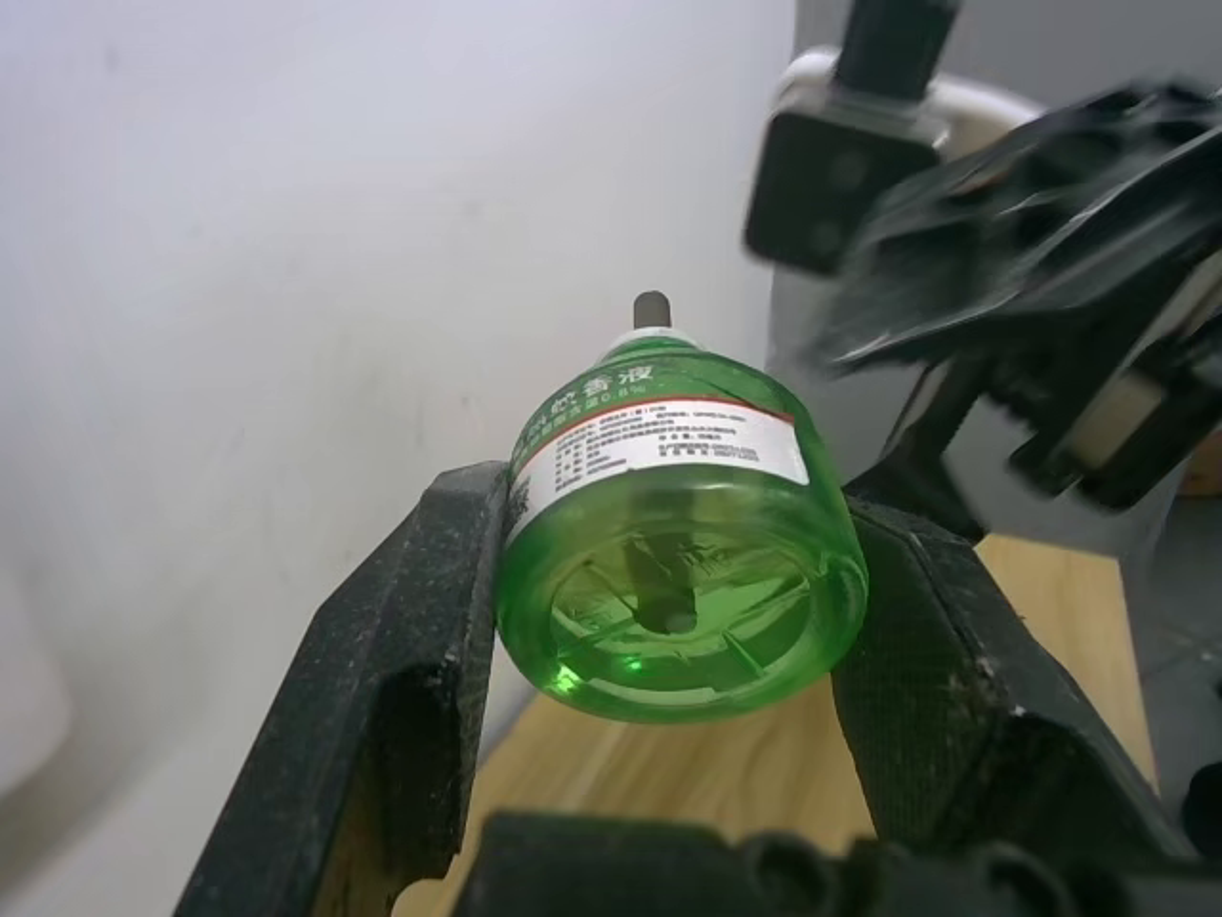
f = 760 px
- Quick check: the bottle at pixel column 680, row 577 wider than 6.2 cm? Answer yes or no.
= No.
